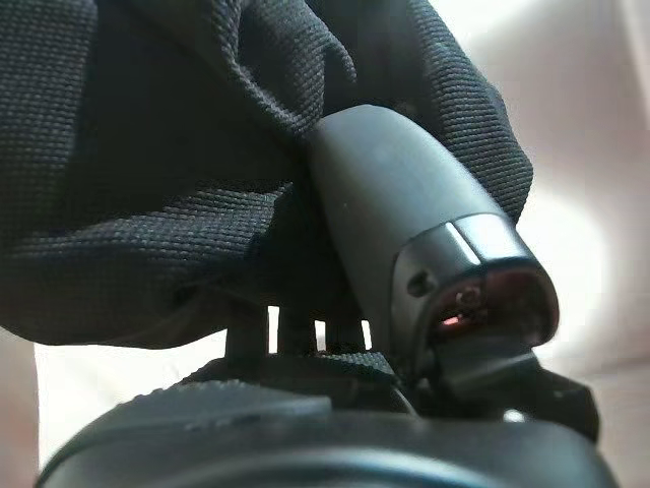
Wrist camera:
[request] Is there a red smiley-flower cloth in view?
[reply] No.
[request] Would you say the point at [197, 124] lies more than 1.5 inches from where the camera is?
[reply] Yes.
[request] What's the depth to the point at [80, 80] (inches)? Just the number.
[reply] 3
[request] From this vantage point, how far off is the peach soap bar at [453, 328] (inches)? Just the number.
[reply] Not in view.
[request] I'd like the distance from the camera to the black cloth at [184, 153]. (in inches) Just the number.
[reply] 3
